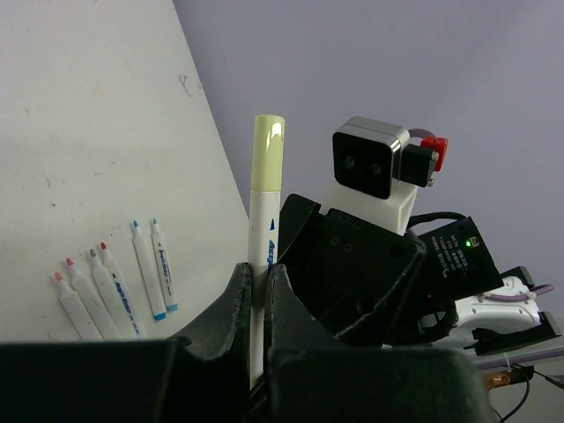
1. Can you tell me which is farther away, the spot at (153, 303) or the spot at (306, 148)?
spot at (306, 148)
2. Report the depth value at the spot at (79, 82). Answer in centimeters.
37.2
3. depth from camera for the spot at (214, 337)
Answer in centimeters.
7.6
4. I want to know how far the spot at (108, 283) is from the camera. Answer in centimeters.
31.5
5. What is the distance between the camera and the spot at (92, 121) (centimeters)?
37.3
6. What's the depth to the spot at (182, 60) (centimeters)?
67.0
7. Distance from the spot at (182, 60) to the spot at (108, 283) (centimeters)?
51.1
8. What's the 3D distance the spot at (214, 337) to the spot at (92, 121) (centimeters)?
37.9
